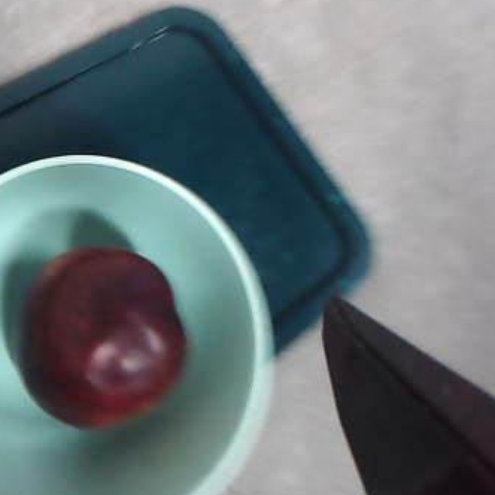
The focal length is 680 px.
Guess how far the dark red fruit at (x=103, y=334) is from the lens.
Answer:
The dark red fruit at (x=103, y=334) sits about 218 millimetres away.
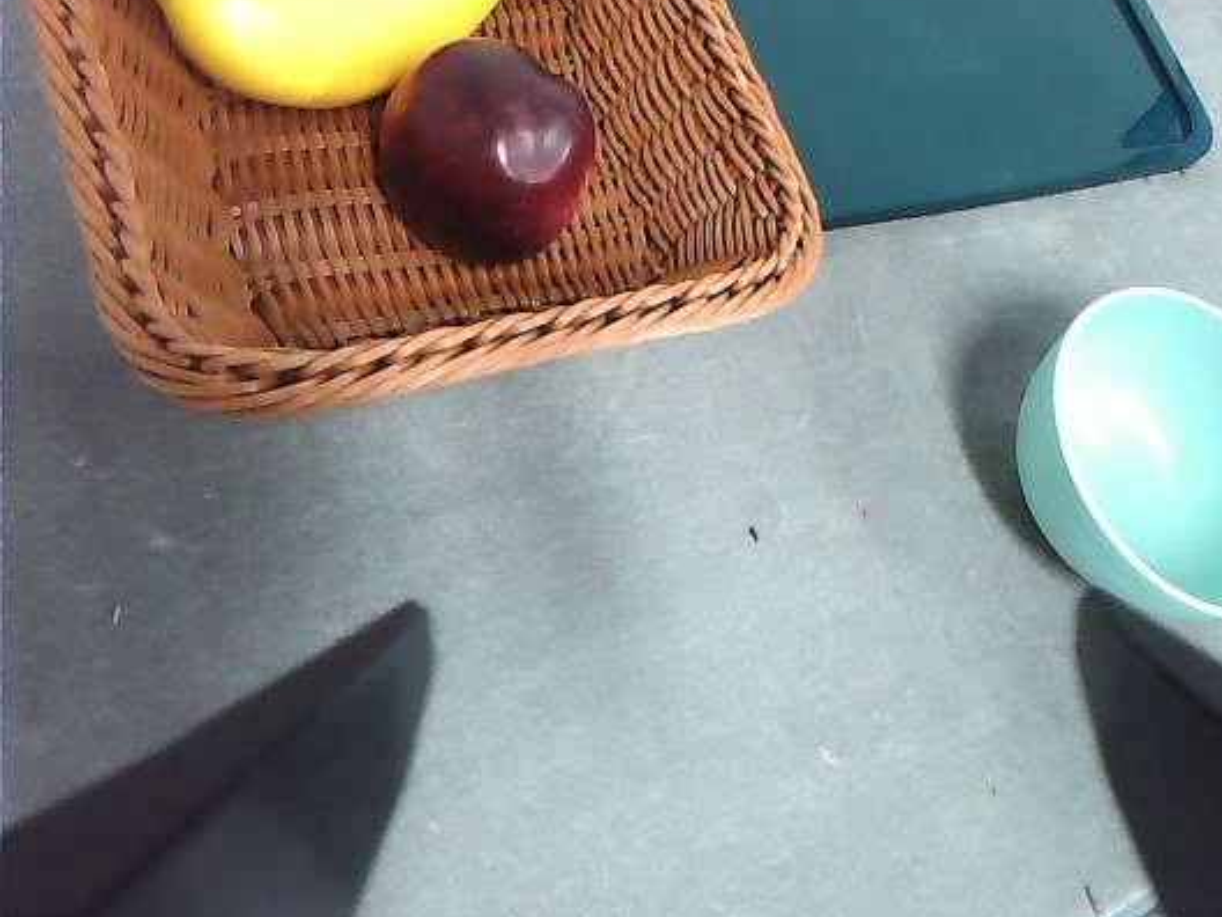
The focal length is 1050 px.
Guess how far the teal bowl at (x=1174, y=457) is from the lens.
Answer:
The teal bowl at (x=1174, y=457) sits about 433 millimetres away.
